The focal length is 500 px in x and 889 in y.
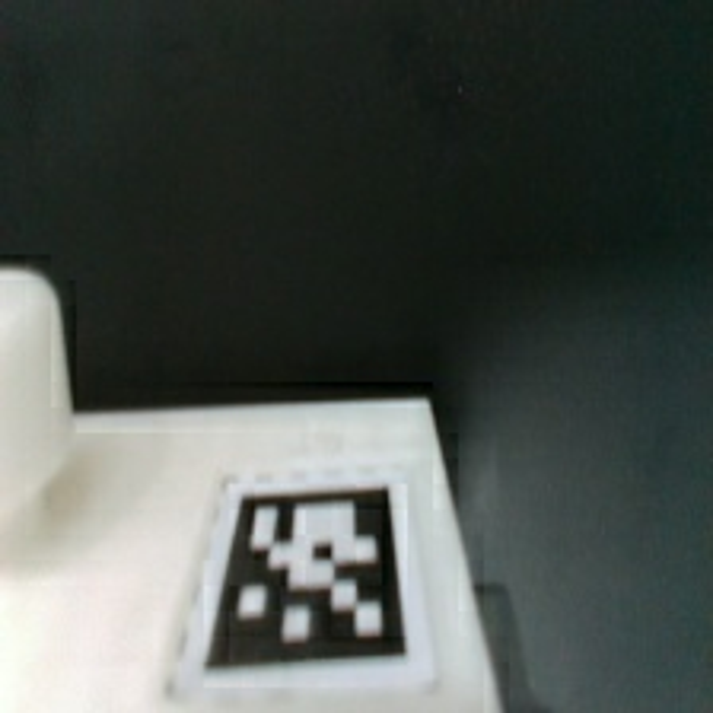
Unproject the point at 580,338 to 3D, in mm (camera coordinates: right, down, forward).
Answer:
(39, -1, 90)

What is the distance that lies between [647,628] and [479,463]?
4.1cm

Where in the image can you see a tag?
[313, 580]

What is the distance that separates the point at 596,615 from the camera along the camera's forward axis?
100 mm

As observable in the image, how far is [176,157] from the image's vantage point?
8.3 centimetres

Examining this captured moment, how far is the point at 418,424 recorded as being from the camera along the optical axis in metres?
0.089

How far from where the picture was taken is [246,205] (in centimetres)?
8.4

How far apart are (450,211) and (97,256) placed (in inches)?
2.35

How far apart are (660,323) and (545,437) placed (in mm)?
23

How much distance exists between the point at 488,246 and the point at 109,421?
2.69 inches

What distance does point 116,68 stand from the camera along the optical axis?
0.080 m

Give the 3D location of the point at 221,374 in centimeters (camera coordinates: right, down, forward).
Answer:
(-2.5, 0.2, 8.9)

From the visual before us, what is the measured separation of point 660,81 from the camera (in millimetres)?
83

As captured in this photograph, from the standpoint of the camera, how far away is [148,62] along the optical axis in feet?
0.262

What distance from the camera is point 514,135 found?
0.084 metres
